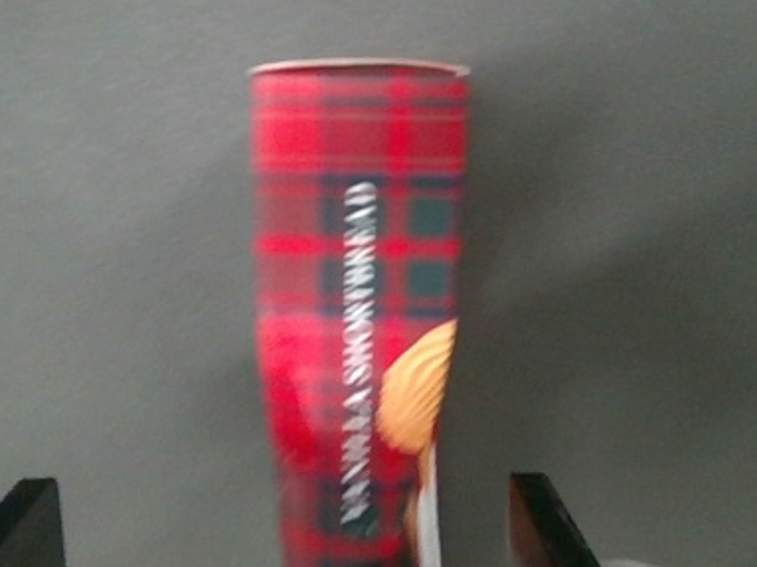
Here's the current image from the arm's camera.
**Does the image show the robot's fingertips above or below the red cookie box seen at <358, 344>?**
Below

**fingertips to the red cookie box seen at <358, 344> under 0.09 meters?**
Yes

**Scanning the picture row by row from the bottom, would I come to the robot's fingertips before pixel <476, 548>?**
No

